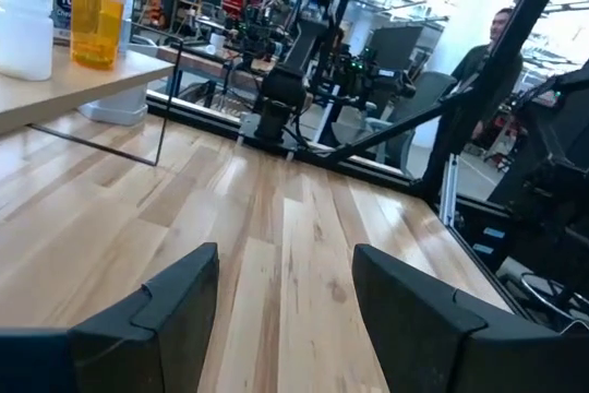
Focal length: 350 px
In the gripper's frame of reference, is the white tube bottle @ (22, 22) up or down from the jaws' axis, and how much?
8.5 cm up.
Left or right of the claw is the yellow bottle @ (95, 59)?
Left.
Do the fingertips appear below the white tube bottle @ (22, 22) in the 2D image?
Yes.
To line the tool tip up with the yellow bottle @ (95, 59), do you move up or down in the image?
Up.
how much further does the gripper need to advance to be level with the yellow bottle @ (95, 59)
Roughly 24.2 cm.
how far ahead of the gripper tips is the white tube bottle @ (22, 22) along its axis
Roughly 14.6 cm.
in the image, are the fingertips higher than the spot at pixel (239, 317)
Yes.
